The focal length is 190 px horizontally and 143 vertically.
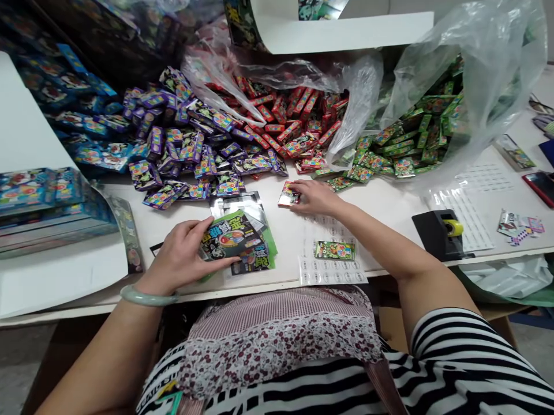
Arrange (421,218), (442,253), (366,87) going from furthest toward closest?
1. (421,218)
2. (442,253)
3. (366,87)

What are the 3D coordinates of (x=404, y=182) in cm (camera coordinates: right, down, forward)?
(34.7, -9.1, 46.4)

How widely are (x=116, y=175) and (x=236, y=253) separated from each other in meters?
0.366

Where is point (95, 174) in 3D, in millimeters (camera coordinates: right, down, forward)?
(-381, -94, 454)

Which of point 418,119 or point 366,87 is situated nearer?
point 366,87

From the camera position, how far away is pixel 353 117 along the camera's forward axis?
0.327 metres

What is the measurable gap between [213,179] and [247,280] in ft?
0.949

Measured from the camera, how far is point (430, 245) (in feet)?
1.271

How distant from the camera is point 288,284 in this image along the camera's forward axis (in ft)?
1.169

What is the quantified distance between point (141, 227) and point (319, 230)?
37.0 cm

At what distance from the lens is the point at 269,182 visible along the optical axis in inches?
18.24

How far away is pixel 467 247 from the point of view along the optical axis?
397mm

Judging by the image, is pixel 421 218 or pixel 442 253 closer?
pixel 442 253

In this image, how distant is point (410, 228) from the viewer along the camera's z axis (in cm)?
43.2

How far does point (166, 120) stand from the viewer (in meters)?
0.434

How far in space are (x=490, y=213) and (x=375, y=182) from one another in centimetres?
36.1

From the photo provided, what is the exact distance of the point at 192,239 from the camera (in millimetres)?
293

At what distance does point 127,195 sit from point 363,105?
1.743 feet

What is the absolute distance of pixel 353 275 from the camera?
358 millimetres

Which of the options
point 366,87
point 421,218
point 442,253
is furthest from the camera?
point 421,218

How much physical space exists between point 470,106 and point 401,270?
450mm

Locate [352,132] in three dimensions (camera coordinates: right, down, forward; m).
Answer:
(0.140, -0.185, 0.330)

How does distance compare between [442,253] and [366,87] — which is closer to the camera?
[366,87]
